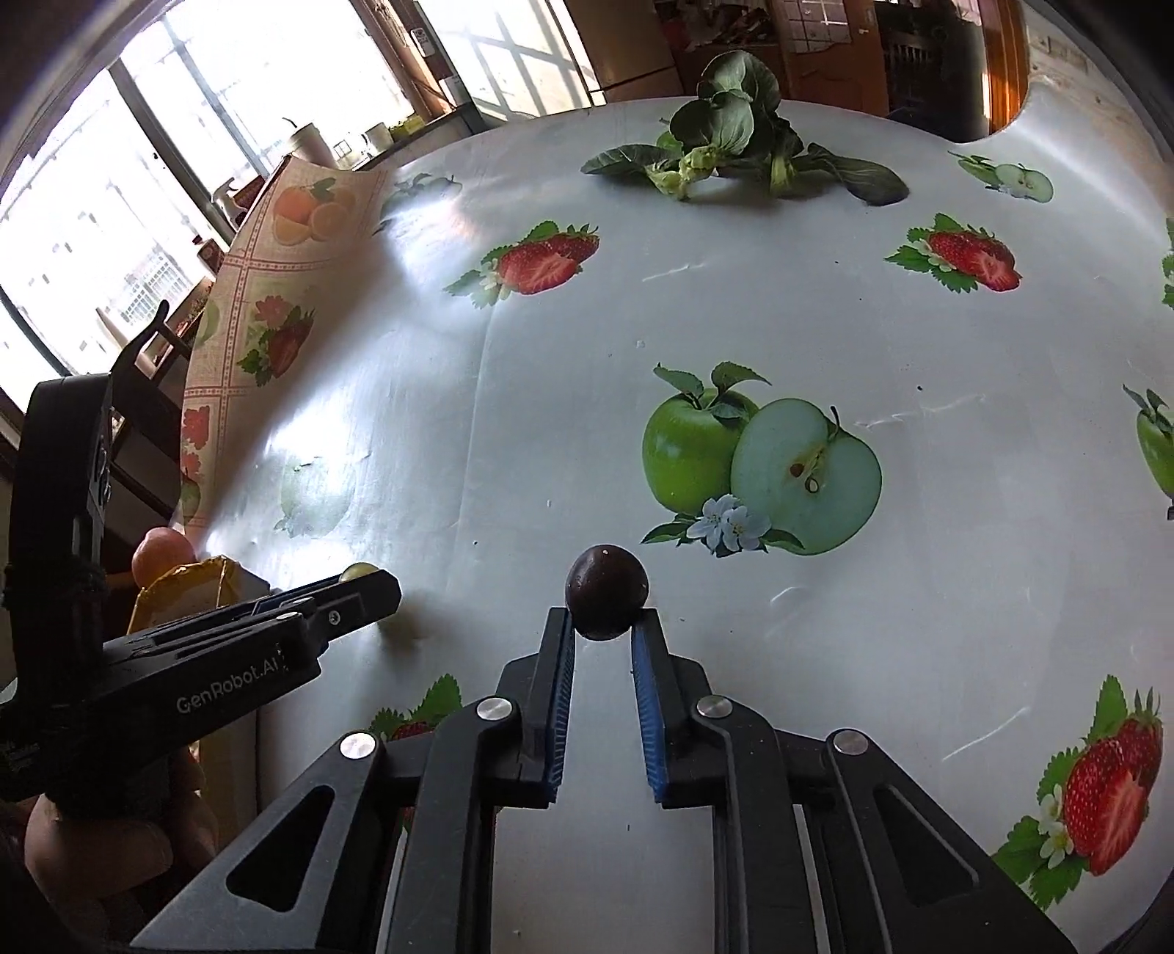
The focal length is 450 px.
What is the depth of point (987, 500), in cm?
11.9
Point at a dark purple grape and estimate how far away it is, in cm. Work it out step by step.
Location: (607, 591)
Opposite edges: (607, 544), (607, 640)
Apparent size = 640 - 544 = 96 px
Actual size: about 2.7 cm
Distance from the camera = focal length * actual size / apparent size = 450 * 2.7 / 96 = 12.7 cm
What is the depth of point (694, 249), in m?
0.209
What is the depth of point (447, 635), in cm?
17.2
